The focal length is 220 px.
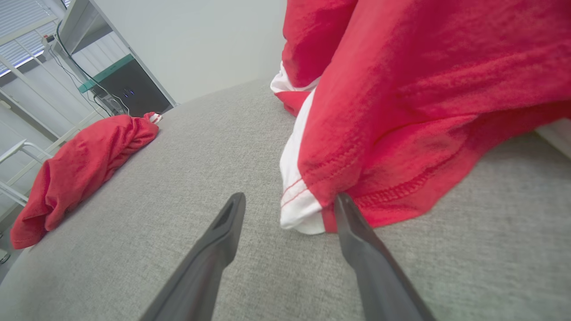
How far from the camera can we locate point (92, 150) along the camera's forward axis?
28.0 centimetres

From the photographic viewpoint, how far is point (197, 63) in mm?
774

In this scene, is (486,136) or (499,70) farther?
(486,136)

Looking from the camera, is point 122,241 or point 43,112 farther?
point 43,112

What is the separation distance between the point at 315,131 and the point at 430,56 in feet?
0.154

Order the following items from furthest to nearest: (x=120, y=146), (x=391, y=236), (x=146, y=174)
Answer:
(x=120, y=146)
(x=146, y=174)
(x=391, y=236)

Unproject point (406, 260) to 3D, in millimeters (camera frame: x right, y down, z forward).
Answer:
(46, 31, 82)

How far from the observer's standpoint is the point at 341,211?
0.089 m

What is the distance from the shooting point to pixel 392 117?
88mm

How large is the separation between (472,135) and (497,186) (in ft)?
0.074

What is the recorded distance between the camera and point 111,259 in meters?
0.170

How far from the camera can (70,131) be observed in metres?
1.950

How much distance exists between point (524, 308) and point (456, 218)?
3.3cm

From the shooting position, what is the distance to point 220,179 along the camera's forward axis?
0.170 m

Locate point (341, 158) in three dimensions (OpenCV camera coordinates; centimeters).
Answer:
(2.1, -0.7, 8.2)

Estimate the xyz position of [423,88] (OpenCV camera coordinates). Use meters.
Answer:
(0.051, -0.033, 0.080)

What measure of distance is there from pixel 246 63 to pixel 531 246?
78.4cm

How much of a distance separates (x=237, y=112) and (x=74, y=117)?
2.622m

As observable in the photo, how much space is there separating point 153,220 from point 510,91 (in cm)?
22.0

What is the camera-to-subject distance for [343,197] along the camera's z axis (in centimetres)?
9.3

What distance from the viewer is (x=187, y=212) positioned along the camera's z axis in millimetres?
162

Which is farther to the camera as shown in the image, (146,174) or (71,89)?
(71,89)

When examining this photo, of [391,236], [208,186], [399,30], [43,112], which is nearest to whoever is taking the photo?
[399,30]
